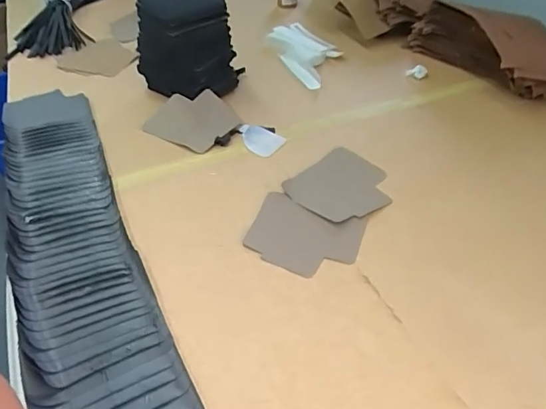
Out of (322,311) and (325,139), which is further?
(325,139)

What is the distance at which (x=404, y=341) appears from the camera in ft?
1.846

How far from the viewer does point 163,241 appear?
73.7cm

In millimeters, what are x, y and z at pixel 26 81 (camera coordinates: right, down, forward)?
(-667, -333, 1217)

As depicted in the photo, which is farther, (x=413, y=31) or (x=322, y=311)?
(x=413, y=31)

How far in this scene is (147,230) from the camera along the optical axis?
76.6 centimetres

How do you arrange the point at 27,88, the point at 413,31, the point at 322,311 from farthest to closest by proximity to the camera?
1. the point at 27,88
2. the point at 413,31
3. the point at 322,311

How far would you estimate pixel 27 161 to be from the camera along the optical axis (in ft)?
2.749

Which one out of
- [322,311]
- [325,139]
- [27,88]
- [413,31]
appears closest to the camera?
[322,311]

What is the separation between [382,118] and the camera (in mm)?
933

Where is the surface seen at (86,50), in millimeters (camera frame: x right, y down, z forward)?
(-521, -430, 1252)

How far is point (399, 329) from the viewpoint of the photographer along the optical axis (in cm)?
57.7

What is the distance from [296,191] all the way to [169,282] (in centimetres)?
26.2

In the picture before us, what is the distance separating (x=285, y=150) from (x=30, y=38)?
84.6cm

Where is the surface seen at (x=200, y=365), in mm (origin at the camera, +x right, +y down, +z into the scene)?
(-88, 196, 544)

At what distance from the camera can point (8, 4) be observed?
1774 mm

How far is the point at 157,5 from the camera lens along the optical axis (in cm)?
90.0

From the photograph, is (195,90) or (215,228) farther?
(195,90)

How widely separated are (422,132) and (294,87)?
310 mm

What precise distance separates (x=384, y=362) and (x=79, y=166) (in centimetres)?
62.0

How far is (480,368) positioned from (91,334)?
19.02 inches

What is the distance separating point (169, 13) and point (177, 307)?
569mm

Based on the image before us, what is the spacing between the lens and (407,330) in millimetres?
577
